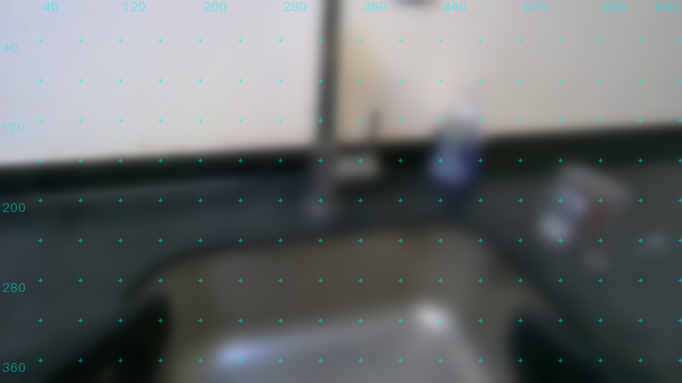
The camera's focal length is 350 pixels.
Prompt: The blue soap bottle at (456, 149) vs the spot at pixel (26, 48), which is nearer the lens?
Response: spot at pixel (26, 48)

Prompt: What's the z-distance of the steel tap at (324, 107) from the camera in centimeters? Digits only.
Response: 40.8

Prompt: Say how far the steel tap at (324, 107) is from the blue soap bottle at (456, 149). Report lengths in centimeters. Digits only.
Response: 23.7

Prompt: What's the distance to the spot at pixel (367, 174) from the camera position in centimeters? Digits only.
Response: 46.6

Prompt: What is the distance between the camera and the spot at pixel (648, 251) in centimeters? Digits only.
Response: 44.8

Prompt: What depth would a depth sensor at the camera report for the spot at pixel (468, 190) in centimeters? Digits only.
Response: 55.6

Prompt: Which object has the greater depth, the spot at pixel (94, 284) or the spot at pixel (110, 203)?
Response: spot at pixel (110, 203)

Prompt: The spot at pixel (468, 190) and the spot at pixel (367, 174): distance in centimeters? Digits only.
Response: 19.2

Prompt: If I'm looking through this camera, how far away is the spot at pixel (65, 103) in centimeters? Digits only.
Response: 41.3

